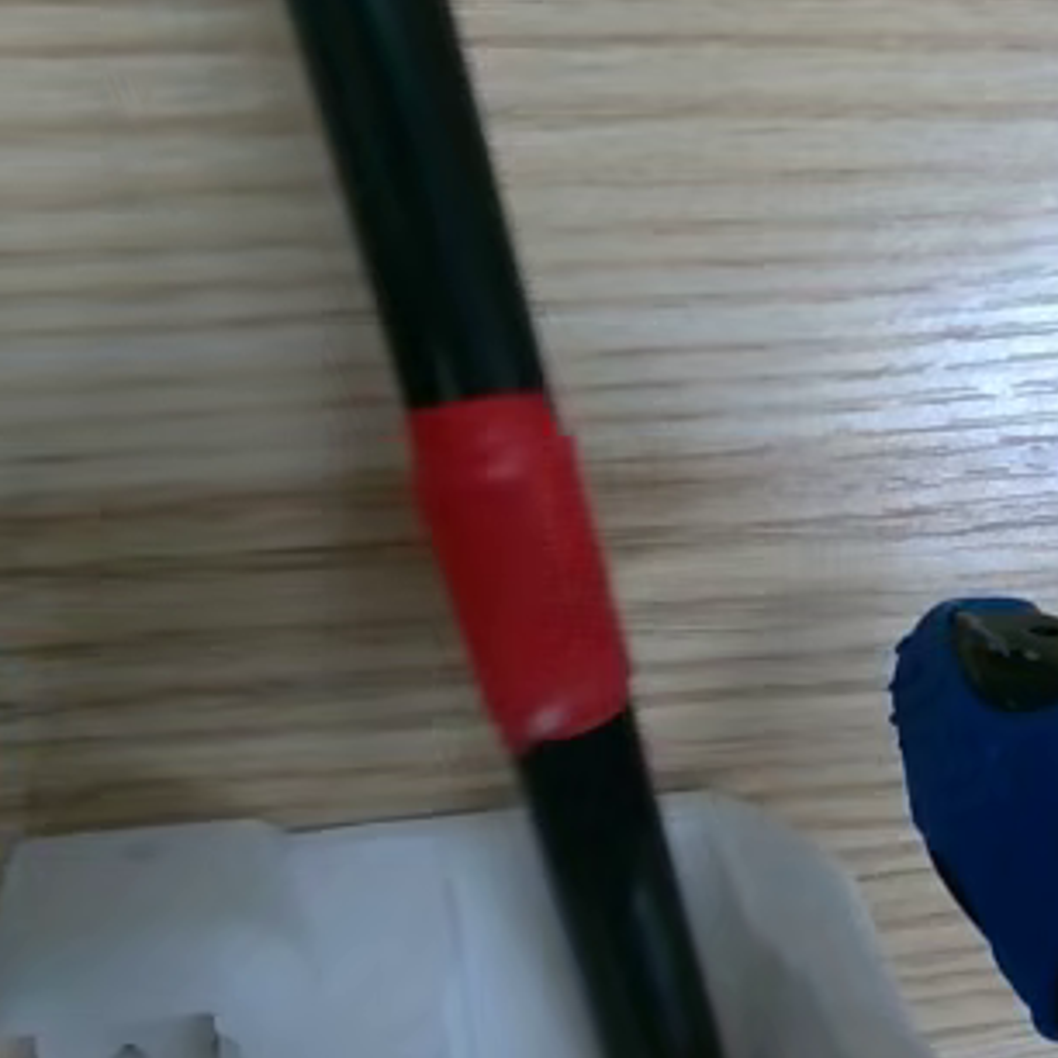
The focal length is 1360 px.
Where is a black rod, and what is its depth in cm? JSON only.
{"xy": [364, 84], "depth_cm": 9.6}
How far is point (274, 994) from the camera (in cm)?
12.6
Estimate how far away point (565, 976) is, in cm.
14.5
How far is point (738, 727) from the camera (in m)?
0.155
